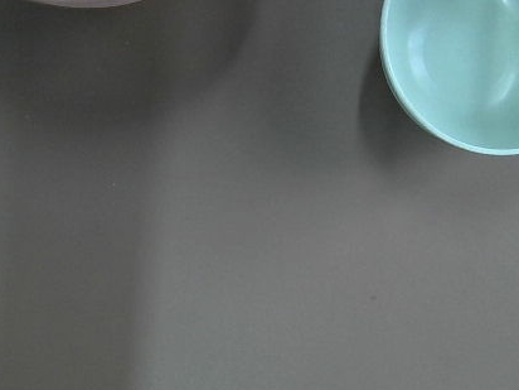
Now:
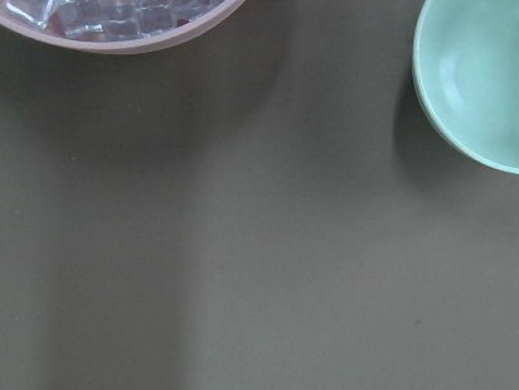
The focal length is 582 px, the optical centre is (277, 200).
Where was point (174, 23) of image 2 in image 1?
out of view
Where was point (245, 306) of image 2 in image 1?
[200, 275]
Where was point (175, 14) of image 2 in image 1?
out of view
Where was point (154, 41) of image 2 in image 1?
out of view
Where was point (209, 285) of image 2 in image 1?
[165, 253]
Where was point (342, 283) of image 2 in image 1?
[299, 256]
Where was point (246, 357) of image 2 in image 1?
[200, 327]
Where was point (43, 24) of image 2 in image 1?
out of view
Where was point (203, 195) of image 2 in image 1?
[161, 160]
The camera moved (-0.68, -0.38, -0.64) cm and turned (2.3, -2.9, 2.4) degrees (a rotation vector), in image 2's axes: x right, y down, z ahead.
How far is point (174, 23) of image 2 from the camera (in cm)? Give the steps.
In image 1: out of view, so can't triangulate
Depth: about 32.1 cm
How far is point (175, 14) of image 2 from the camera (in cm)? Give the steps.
In image 1: out of view, so can't triangulate
Depth: about 32.0 cm
